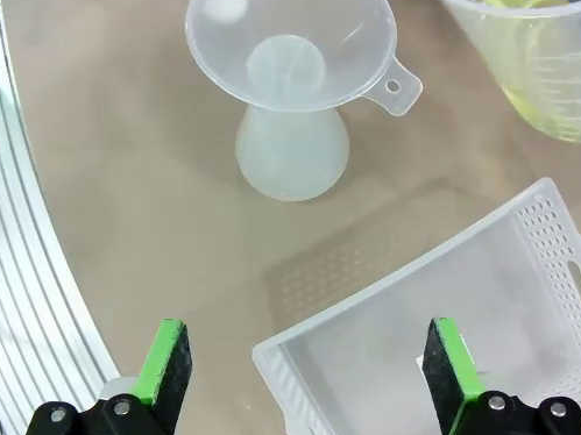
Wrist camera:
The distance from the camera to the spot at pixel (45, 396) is 501mm.
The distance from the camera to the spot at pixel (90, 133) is 409mm.
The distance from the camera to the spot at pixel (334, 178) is 375mm.
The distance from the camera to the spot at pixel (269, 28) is 224mm.
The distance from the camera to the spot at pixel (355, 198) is 391mm.
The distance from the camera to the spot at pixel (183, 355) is 126mm.
